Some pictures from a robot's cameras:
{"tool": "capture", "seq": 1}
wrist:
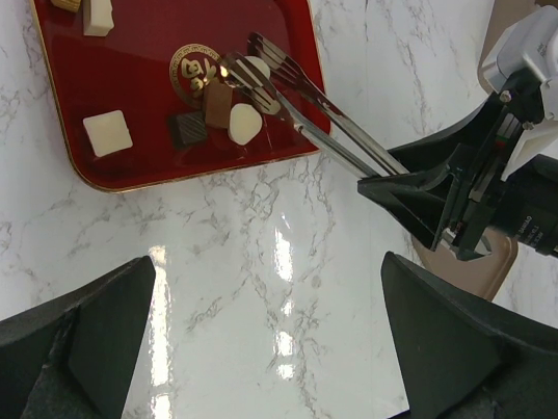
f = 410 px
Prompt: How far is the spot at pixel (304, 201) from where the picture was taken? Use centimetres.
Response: Roughly 40.4cm.

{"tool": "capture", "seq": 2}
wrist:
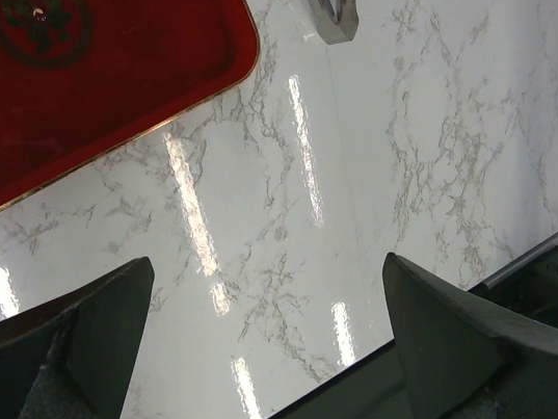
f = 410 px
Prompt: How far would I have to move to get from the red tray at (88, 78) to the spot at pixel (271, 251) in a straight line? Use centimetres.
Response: Roughly 18.8cm.

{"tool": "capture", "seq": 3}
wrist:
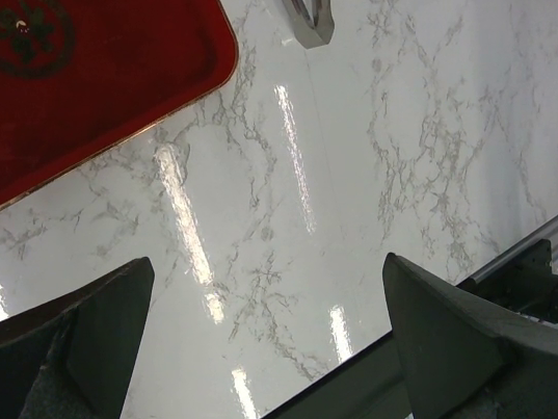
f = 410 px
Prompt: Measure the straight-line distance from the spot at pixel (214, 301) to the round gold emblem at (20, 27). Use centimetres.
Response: Roughly 23.2cm.

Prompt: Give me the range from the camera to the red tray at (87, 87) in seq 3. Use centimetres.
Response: Roughly 26.1cm.

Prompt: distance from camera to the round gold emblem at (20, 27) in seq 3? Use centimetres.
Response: Roughly 23.7cm.

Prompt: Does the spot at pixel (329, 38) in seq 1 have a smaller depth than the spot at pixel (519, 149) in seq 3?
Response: Yep.

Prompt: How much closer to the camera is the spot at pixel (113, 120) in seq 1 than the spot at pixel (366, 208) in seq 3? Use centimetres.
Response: 12.6cm.

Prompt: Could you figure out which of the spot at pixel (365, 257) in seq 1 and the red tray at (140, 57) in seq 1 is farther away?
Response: The spot at pixel (365, 257) in seq 1.

